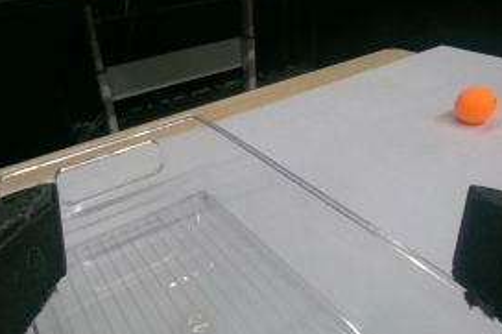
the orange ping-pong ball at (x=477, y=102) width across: 4.0 centimeters
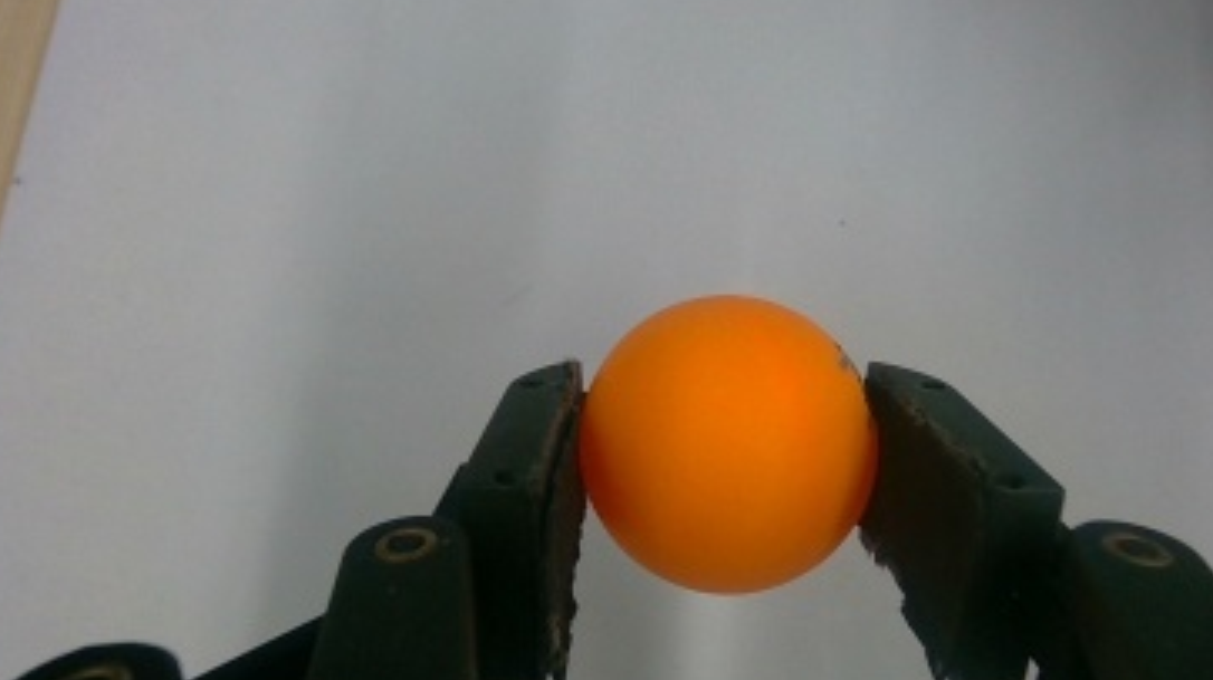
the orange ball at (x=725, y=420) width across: 3.4 centimeters
